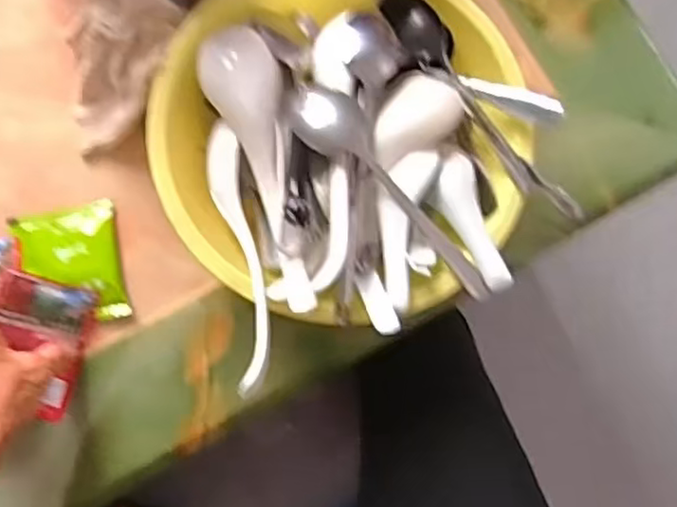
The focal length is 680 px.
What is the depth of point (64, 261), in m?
0.49
